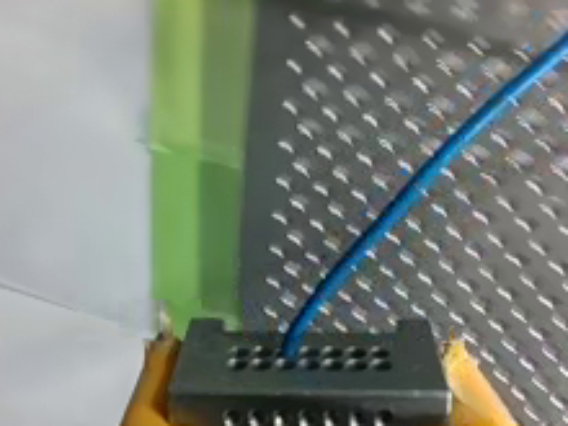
> What's the distance between the surface at <63, 205> and the surface at <311, 236> (centimeters)?
14.3
> Give me the depth of the surface at <19, 122>. (in centimeters)
42.6
> Estimate the camera's range to the surface at <373, 308>. (in centimeters)
41.2
> The surface at <311, 236> is how far from the camera (centimeters)?
40.4
> dist the surface at <207, 182> to the surface at <9, 231> (centimeters)?
13.5
